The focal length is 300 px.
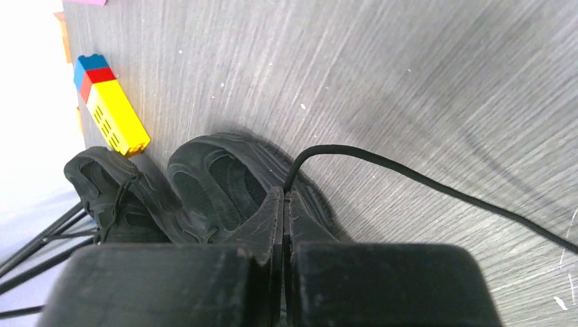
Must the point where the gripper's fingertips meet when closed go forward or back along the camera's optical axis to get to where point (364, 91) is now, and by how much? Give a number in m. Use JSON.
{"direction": "forward", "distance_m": 0.038}

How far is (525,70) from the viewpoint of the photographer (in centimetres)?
13.4

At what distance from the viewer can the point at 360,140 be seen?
0.20 m

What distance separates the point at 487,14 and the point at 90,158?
0.46 metres

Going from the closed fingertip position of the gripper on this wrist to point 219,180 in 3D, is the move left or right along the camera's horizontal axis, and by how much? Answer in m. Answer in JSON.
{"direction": "left", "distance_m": 0.054}

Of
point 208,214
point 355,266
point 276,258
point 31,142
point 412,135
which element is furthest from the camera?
point 31,142

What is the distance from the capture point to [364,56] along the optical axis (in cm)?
17.9

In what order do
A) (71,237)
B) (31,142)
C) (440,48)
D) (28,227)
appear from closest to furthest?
1. (440,48)
2. (31,142)
3. (71,237)
4. (28,227)

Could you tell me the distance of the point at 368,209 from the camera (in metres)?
0.22

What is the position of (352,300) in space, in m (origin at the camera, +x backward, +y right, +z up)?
(-0.031, 0.007, -0.014)

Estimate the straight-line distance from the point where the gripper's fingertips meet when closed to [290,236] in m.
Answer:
0.06

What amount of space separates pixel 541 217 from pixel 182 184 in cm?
25.0

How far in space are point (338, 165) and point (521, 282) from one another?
13.1 cm

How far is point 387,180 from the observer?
20.2 centimetres

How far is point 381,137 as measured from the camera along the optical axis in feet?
0.63

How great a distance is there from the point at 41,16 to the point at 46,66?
0.280ft

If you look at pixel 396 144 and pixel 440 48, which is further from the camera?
pixel 396 144

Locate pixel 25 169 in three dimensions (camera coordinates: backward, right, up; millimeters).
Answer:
(-600, -545, -10)

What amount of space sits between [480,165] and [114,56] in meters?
0.43

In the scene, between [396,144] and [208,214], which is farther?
[208,214]

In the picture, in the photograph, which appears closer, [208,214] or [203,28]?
[208,214]

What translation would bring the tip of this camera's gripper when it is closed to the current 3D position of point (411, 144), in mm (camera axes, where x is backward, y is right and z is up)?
(-32, 78, 29)

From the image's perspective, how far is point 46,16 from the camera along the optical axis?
442 mm

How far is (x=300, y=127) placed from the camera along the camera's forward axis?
23.2 cm

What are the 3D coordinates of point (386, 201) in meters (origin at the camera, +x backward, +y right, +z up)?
(-0.208, 0.068, -0.026)

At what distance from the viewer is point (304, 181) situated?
0.826ft

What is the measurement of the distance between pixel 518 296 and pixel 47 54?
2.187 feet
